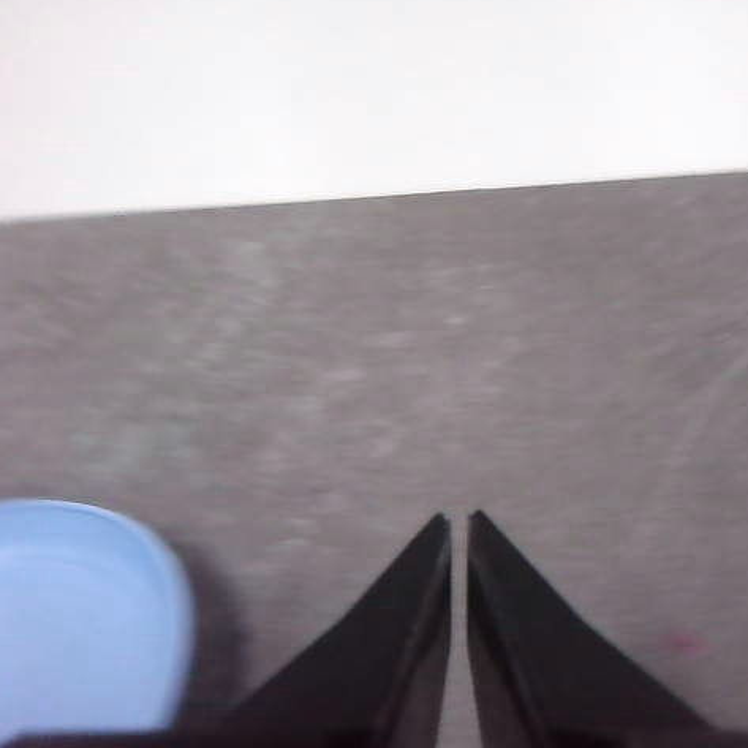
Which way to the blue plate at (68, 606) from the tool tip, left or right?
left
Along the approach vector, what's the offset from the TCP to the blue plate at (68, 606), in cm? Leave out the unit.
13
